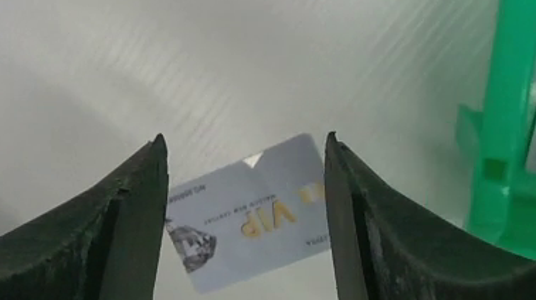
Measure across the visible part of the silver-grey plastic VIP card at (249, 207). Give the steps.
Actual span ≈ 5.3 cm
Edges: (232, 165), (275, 268)
Span in pixels = √((275 − 232)² + (268 − 165)²) = 112 px
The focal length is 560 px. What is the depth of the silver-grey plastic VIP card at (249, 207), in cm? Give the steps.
Depth = focal length × actual span / span in pixels = 560 × 5.3 / 112 = 26.5 cm
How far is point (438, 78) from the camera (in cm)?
23.6
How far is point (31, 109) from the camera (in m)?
0.284
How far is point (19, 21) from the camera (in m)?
0.280
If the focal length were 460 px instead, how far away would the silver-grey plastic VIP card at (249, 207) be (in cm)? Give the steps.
Depth = focal length × actual span / span in pixels = 460 × 5.3 / 112 = 21.8 cm
